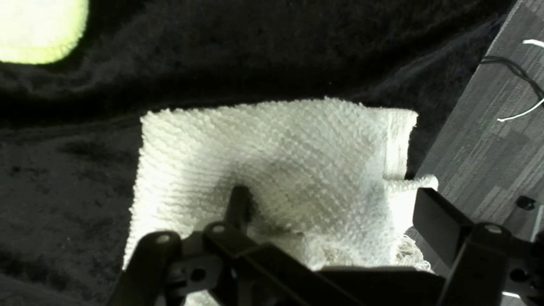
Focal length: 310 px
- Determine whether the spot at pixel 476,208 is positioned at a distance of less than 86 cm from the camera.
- No
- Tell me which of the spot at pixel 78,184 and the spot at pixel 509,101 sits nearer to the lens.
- It looks like the spot at pixel 78,184 is nearer.
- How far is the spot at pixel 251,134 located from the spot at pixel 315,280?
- roughly 8.6 cm
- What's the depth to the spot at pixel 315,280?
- I'd estimate 8.1 cm.
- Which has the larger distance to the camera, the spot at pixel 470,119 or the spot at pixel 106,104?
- The spot at pixel 470,119 is the farther one.
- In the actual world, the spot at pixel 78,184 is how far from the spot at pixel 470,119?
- Somewhere around 137.8 cm.
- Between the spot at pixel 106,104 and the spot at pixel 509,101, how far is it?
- The distance is about 147.9 cm.
